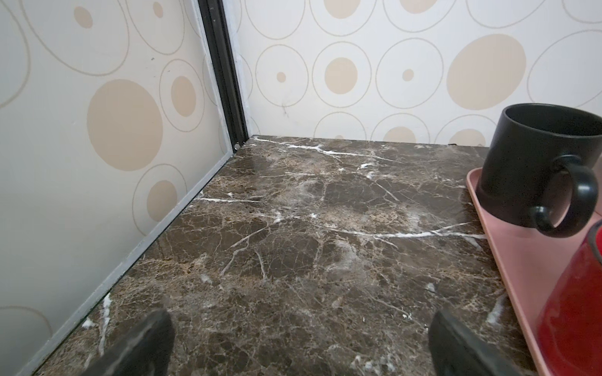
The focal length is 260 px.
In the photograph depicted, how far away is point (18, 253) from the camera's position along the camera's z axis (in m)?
0.231

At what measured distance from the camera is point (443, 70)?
40.7 cm

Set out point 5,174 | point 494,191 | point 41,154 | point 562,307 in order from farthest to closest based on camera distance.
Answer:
point 494,191 → point 41,154 → point 5,174 → point 562,307

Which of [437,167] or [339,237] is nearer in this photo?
[339,237]

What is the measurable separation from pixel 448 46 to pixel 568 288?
1.158 ft

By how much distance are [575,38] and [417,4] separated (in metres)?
0.216

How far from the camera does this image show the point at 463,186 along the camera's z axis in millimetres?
335

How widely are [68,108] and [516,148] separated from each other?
442 millimetres

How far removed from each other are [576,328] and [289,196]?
0.883 ft

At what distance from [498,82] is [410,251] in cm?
32.3

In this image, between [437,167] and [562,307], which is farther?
[437,167]

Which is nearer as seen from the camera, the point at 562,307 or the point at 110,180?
the point at 562,307

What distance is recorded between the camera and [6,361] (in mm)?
229

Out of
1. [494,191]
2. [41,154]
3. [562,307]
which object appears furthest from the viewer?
[494,191]

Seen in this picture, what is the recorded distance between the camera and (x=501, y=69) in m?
0.387

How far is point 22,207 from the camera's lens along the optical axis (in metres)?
0.231

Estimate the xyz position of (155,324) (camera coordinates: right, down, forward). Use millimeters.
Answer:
(-48, 42, 87)

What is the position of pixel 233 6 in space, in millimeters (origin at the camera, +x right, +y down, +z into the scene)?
(-117, -294, 433)

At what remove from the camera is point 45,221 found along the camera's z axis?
0.815 feet

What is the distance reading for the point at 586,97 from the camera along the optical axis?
37.8 cm

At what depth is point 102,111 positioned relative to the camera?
29.1 cm

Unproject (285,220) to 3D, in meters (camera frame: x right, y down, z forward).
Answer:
(-0.019, 0.036, 0.310)

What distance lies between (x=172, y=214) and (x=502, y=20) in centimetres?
55.5
